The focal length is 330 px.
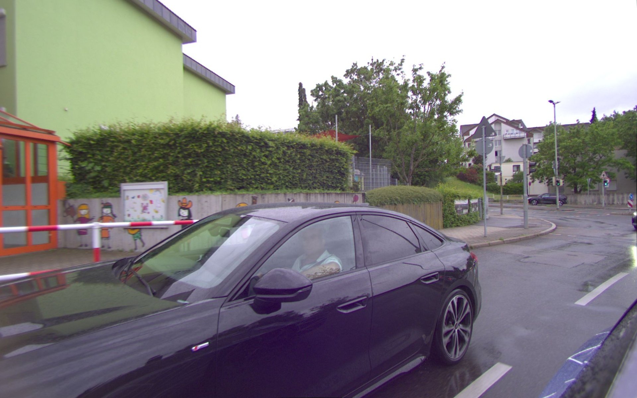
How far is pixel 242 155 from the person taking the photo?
8.92m

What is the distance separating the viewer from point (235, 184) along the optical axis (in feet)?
29.4

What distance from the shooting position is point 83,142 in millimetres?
9327

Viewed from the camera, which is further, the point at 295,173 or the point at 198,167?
the point at 295,173

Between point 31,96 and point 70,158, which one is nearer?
point 70,158

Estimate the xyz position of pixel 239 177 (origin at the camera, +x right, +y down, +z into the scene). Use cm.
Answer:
(-206, -47, 904)

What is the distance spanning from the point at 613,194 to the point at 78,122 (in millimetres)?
57278

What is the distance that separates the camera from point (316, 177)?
10.9 m

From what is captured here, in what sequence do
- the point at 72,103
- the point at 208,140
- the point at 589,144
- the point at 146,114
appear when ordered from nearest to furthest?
the point at 208,140
the point at 72,103
the point at 146,114
the point at 589,144

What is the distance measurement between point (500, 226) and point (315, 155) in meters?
9.92

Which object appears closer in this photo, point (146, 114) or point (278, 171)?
point (278, 171)

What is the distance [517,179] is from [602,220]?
196ft

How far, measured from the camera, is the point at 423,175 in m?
59.6

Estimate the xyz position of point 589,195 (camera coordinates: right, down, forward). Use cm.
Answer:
(3709, -2, 4436)

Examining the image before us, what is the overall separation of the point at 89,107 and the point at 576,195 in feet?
181

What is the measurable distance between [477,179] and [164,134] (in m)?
77.2

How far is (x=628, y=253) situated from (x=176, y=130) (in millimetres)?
12268

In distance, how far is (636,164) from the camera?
137 feet

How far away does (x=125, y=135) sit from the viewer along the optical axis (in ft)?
29.0

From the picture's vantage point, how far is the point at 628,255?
8469mm

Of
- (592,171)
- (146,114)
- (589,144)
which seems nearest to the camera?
(146,114)

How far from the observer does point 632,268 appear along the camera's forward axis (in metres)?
6.78

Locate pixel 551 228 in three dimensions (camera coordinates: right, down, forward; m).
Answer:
(10.18, 1.35, 14.11)
